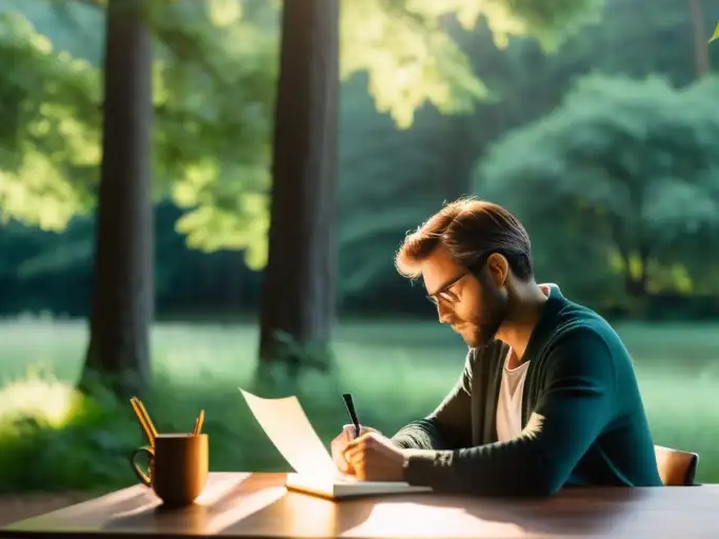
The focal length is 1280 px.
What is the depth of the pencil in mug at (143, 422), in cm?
228.5
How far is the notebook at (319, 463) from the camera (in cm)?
244.9
